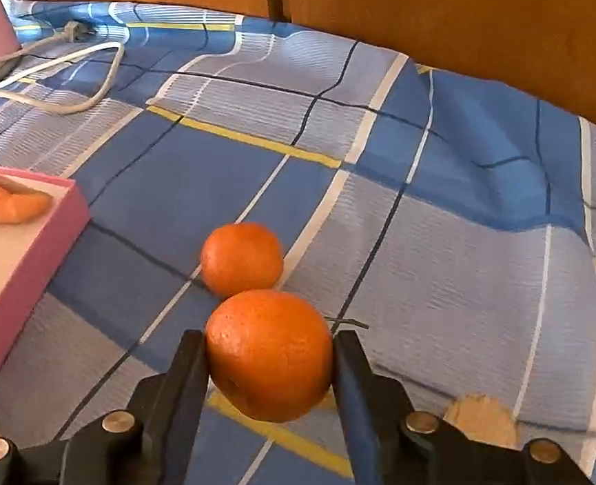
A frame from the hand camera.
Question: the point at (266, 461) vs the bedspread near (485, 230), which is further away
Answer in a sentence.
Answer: Of the point at (266, 461) and the bedspread near (485, 230), the one with the larger depth is the bedspread near (485, 230).

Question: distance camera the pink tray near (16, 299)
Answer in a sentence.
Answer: The pink tray near (16, 299) is at a depth of 0.183 m.

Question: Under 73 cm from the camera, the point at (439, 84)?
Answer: Yes.

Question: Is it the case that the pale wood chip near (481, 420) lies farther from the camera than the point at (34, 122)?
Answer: No.

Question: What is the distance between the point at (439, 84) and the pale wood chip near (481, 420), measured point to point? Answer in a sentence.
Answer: The real-world distance between the point at (439, 84) and the pale wood chip near (481, 420) is approximately 0.256 m.

